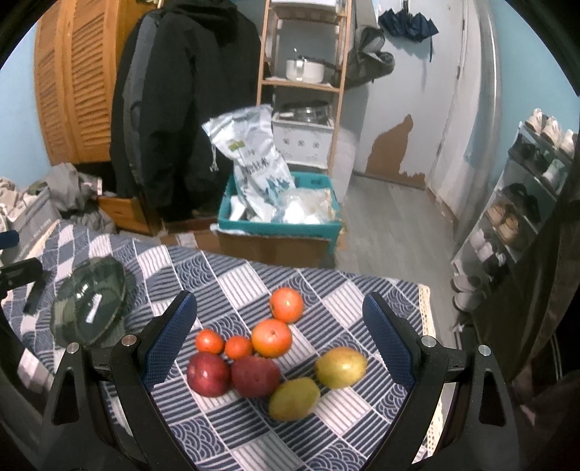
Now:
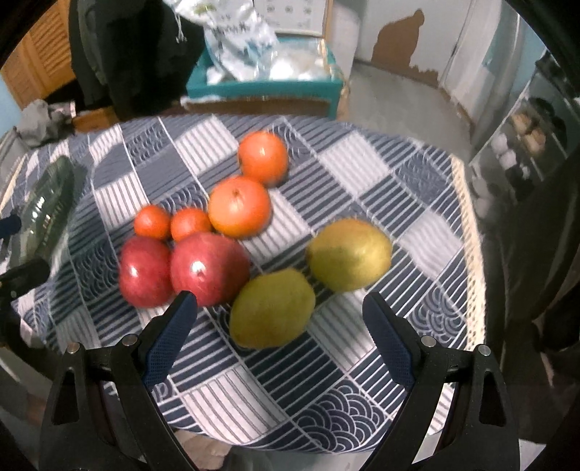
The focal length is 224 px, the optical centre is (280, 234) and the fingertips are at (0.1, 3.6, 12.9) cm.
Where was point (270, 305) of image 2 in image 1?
[295, 397]
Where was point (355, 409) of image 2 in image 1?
[347, 457]
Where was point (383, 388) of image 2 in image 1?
[365, 444]
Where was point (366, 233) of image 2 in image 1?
[351, 356]
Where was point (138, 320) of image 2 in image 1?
[198, 402]
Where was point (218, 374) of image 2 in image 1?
[257, 438]
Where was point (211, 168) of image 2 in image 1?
[247, 305]
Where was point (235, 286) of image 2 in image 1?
[273, 387]
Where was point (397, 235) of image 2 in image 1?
[373, 352]
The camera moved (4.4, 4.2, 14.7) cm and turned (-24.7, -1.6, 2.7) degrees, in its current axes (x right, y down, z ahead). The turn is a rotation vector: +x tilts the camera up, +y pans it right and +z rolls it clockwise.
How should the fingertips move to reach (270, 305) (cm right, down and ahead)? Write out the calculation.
In image 1: (295, 397)
Lens distortion: too large to triangulate
Depth ≈ 17.0 cm
Right of the camera ≈ -0.8 cm
Down from the camera ≈ 5.6 cm
From the fingertips = (right, down, depth) - fingertips = (-0.8, 5.6, 17.0) - (0.1, 3.6, 12.9) = (-0.9, 2.0, 4.1) cm
Between the fingers? no
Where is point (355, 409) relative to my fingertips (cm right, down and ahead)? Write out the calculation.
In image 1: (347, 457)
Lens distortion: too large to triangulate
Depth ≈ 16.3 cm
Right of the camera ≈ 7.5 cm
Down from the camera ≈ 17.4 cm
From the fingertips = (right, down, depth) - fingertips = (7.5, 17.4, 16.3) - (0.1, 3.6, 12.9) = (7.4, 13.8, 3.4) cm
Between the fingers? no
